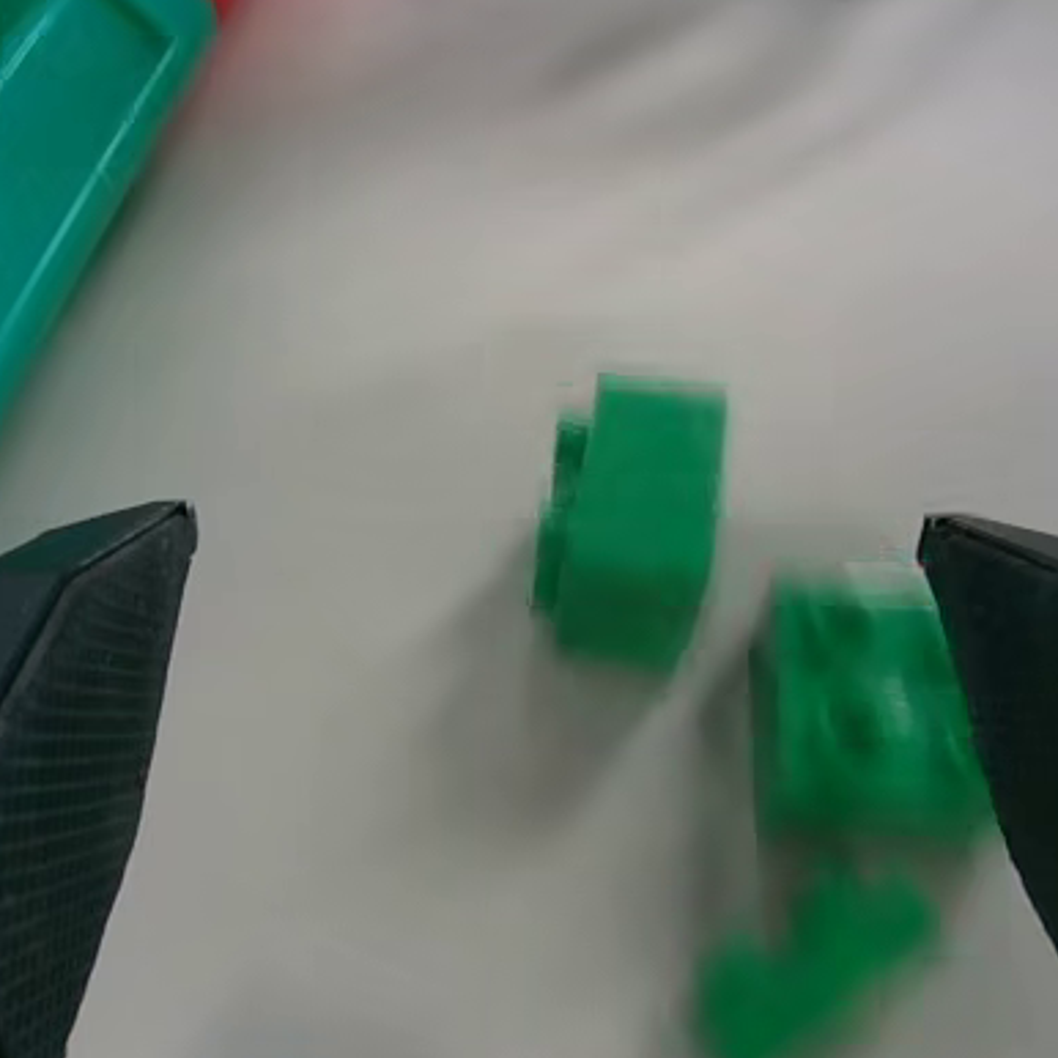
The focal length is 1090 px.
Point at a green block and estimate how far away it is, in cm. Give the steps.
Location: (629, 522)
Opposite edges: (607, 660), (653, 381)
Apparent size = √((653 - 607)² + (660 - 381)²) = 283 px
Actual size ≈ 4.1 cm
Distance = focal length × actual size / apparent size = 1090 × 4.1 / 283 = 15.8 cm
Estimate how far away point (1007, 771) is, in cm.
8.6
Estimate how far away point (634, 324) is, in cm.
19.7
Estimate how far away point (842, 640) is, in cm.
15.0
